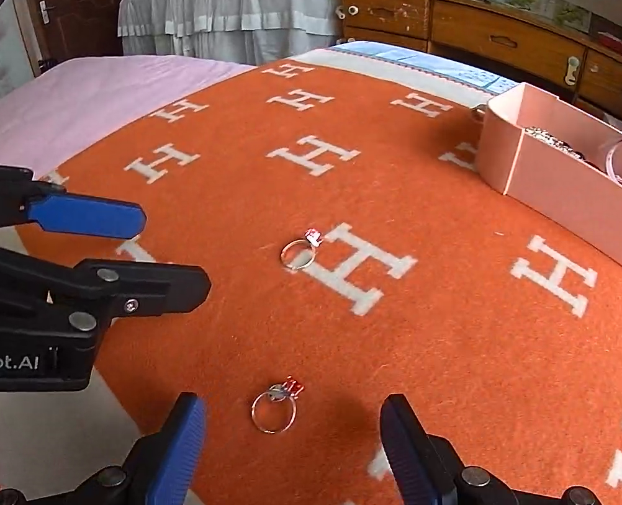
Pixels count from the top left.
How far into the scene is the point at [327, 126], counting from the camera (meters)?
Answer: 0.293 m
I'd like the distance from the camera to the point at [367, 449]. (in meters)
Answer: 0.116 m
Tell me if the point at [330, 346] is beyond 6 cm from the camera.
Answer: yes
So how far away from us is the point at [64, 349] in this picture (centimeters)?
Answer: 7.1 cm
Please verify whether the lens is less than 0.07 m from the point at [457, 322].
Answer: no
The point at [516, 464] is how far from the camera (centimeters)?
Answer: 10.7 cm
